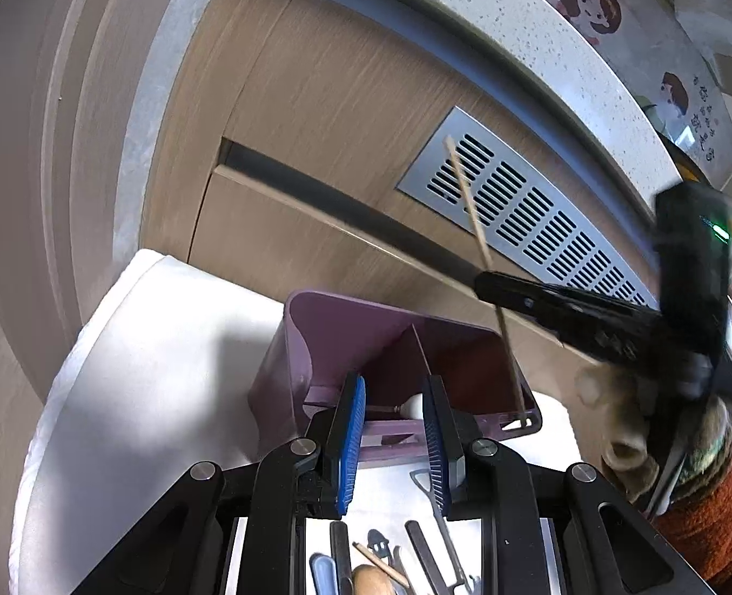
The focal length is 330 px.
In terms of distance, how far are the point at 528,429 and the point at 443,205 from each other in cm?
18.5

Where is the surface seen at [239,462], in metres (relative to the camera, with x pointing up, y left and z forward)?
(-0.108, 0.085, 0.189)

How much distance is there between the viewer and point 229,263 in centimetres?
29.4

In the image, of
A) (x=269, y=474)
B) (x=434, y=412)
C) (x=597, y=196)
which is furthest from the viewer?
(x=597, y=196)

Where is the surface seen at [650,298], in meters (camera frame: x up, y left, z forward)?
(-0.002, -0.366, 0.314)

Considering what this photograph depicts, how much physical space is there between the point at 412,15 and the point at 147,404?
0.311 meters

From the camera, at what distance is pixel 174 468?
0.161 m

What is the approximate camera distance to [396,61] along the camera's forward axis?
0.606 ft

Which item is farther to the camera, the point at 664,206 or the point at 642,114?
the point at 642,114

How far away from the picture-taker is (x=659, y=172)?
0.189 meters

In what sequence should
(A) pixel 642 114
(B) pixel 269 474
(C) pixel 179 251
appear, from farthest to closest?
(C) pixel 179 251
(A) pixel 642 114
(B) pixel 269 474

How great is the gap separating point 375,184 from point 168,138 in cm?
17.8

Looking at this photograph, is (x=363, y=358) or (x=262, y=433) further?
(x=363, y=358)

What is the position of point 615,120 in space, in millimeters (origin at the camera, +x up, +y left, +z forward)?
(135, -185, 170)

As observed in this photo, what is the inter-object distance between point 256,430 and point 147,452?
0.082 metres

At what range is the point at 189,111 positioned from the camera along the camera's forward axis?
0.662 ft

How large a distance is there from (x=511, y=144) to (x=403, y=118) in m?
0.086

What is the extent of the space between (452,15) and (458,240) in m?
0.184

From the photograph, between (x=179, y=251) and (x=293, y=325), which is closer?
(x=293, y=325)

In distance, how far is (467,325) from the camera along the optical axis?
247 millimetres

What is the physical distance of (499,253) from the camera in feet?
0.933

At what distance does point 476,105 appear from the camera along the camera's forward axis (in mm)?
202

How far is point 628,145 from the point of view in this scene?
181 millimetres
